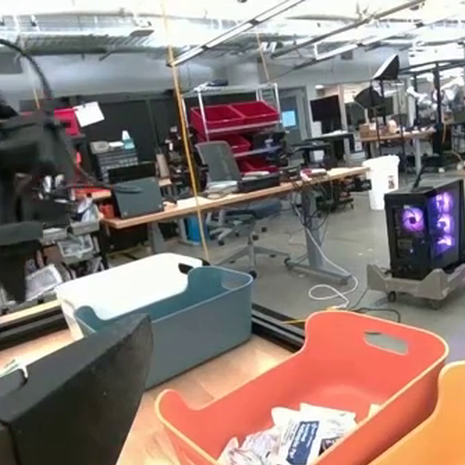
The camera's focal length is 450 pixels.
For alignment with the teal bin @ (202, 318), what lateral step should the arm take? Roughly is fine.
Left: 9 cm
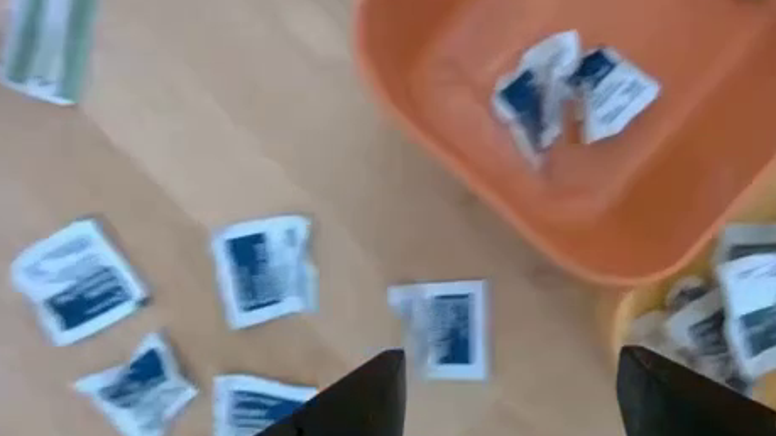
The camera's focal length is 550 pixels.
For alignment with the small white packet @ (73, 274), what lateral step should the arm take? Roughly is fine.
Left: 19 cm
